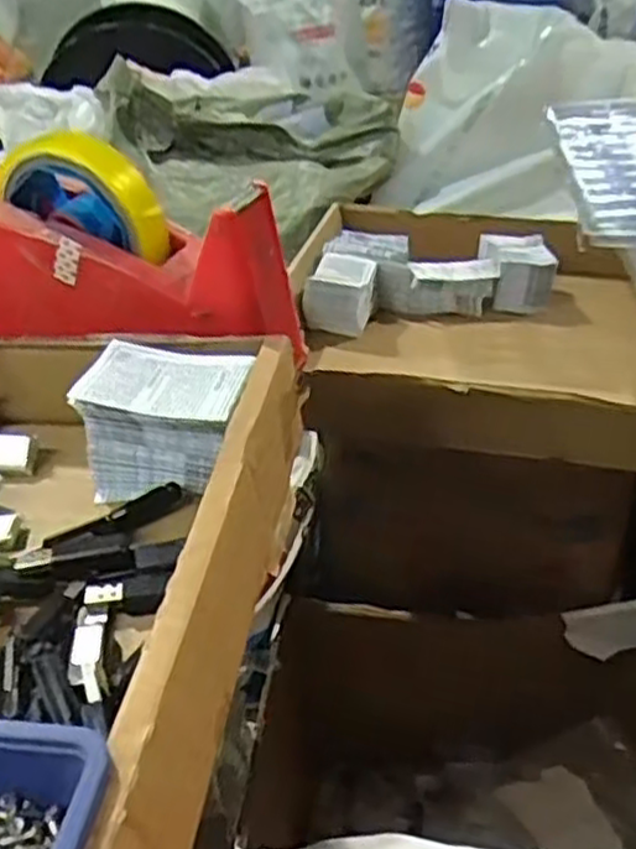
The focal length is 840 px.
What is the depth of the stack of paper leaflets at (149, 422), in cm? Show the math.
Endpoints: (67, 394), (242, 394)
True size ~ 8.2 cm
Size in the image = 242 - 67 = 175 px
Distance from the camera = focal length * true size / size in the image = 840 * 8.2 / 175 = 39.4 cm
